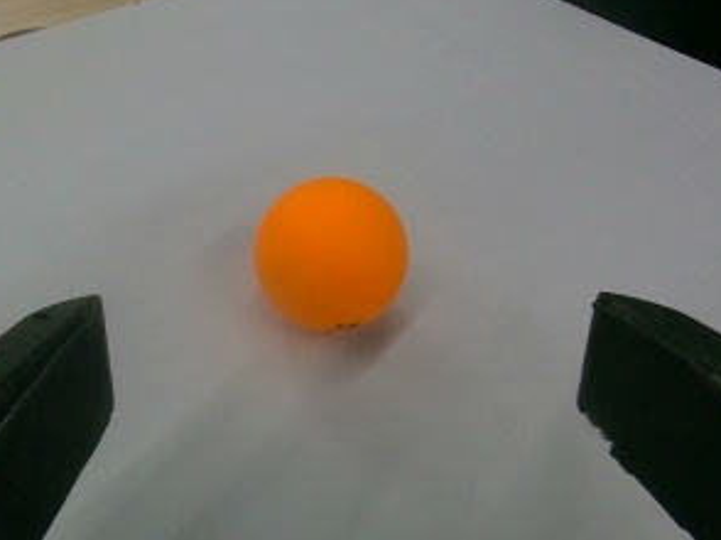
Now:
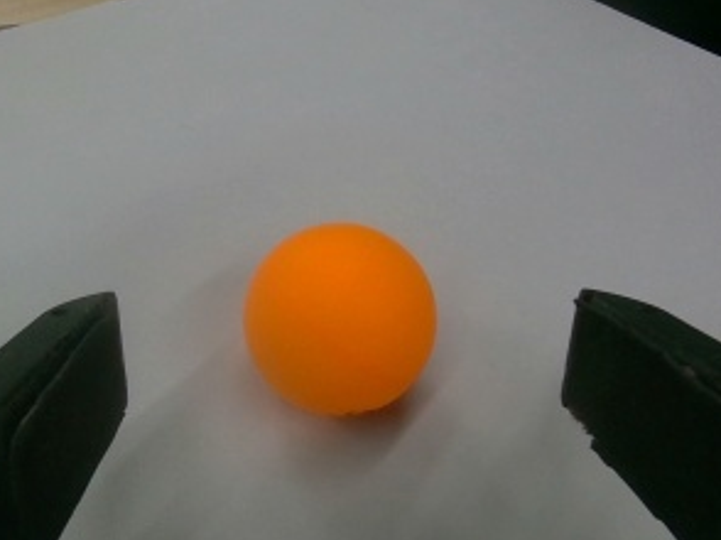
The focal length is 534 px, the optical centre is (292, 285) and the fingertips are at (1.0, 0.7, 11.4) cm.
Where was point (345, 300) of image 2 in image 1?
[335, 236]
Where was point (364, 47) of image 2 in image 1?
[356, 45]
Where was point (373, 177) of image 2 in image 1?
[365, 155]
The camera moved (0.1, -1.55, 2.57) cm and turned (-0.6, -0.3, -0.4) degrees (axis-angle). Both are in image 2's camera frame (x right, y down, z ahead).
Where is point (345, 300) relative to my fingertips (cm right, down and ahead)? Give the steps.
Match in image 1: (335, 236)
Lens distortion: small
Without the rotation = (335, 236) rotated by (0.6, 0.3, 0.4) degrees = (338, 231)
Shift in y = 231 − 300 = -69 px
Pixels from centre = 231 − 285 = -54 px
Depth = (focal length × move down − pixels from centre × move ahead) / shift = (534 × (-1.55) − (-54) × 2.57) / (-69) = (-827.7 − (-138.78)) / (-69) = -688.92 / (-69) = 10.0 cm
Right of the camera = (x − centre x) × depth / focal length = (345 − 292) × 10.0 / 534 = 1.0 cm
Down from the camera = (y − centre y) × depth / focal length = (300 − 285) × 10.0 / 534 = 0.3 cm
From the fingertips = (right, down, depth) − fingertips = (1.0, 0.3, 10.0) − (1.0, 0.7, 11.4) = (0.0, -0.4, -1.4) cm
Between the fingers? yes
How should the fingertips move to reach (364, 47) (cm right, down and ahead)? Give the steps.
Match in image 1: (356, 45)
Lens distortion: small
Without the rotation = (356, 45) rotated by (0.6, 0.3, 0.4) degrees = (361, 39)
Shift in y = 39 − 47 = -8 px, too small to triangulate
Depth ≈ 22.3 cm
Right of the camera = (x − centre x) × depth / focal length = (364 − 292) × 22.3 / 534 = 3.0 cm
Down from the camera = (y − centre y) × depth / focal length = (47 − 285) × 22.3 / 534 = -9.9 cm
From the fingertips = (right, down, depth) − fingertips = (3.0, -9.9, 22.3) − (1.0, 0.7, 11.4) = (2.0, -10.6, 10.9) cm
Between the fingers? no
